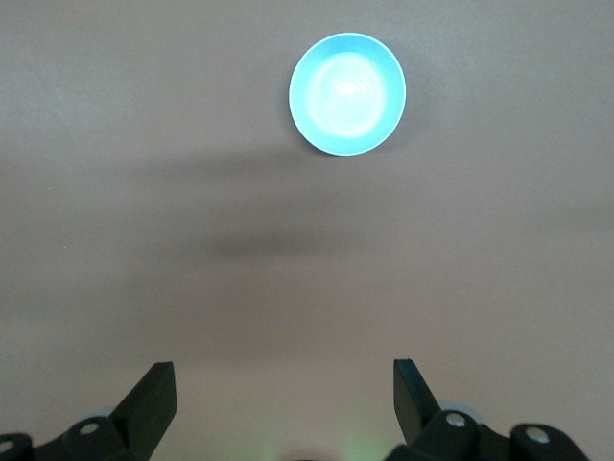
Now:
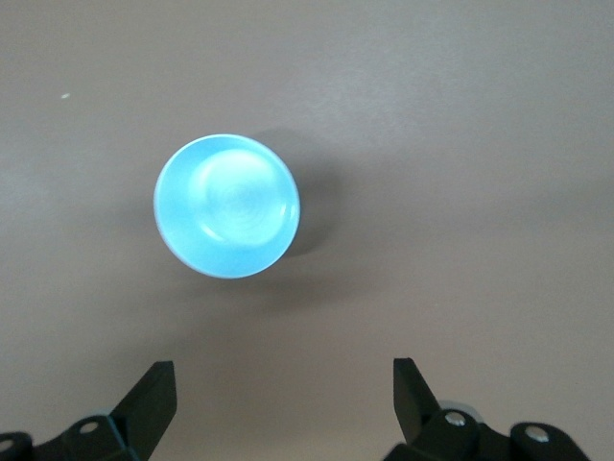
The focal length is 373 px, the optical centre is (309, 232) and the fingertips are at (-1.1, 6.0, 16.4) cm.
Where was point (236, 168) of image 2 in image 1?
[350, 70]
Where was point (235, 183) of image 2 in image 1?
[346, 81]
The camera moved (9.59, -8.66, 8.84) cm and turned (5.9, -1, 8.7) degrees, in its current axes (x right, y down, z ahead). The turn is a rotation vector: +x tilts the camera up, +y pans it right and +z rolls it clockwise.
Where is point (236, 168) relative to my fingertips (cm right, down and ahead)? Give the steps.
Match in image 1: (350, 70)
Lens distortion: small
Corrected for the turn = (350, 70) rotated by (-5.9, 1, -8.7) degrees = (334, 109)
Disparity in x = 334 - 236 = 98 px
Pixels from centre = 334 - 309 = 25 px
Depth = (focal length * move right - pixels from centre * move ahead) / disparity = (373 * 9.59 - 25 * 8.84) / 98 = (3577.07 - 221) / 98 = 3356.07 / 98 = 34.2 cm
Right of the camera = (x - centre x) * depth / focal length = (236 - 309) * 34.2 / 373 = -6.7 cm
Down from the camera = (y - centre y) * depth / focal length = (168 - 232) * 34.2 / 373 = -5.9 cm
Offset = (right, down, depth) - fingertips = (-6.7, -5.9, 34.2) - (-1.1, 6.0, 16.4) = (-5.6, -11.9, 17.8) cm
Between the fingers? no
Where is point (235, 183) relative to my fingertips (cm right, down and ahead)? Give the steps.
Match in image 1: (346, 81)
Lens distortion: small
Corrected for the turn = (346, 81) rotated by (-5.9, 1, -8.7) degrees = (331, 120)
Disparity in x = 331 - 235 = 96 px
Pixels from centre = 331 - 309 = 22 px
Depth = (focal length * move right - pixels from centre * move ahead) / disparity = (373 * 9.59 - 22 * 8.84) / 96 = (3577.07 - 194.48) / 96 = 3382.59 / 96 = 35.2 cm
Right of the camera = (x - centre x) * depth / focal length = (235 - 309) * 35.2 / 373 = -7.0 cm
Down from the camera = (y - centre y) * depth / focal length = (183 - 232) * 35.2 / 373 = -4.6 cm
Offset = (right, down, depth) - fingertips = (-7.0, -4.6, 35.2) - (-1.1, 6.0, 16.4) = (-5.9, -10.6, 18.8) cm
Between the fingers? no
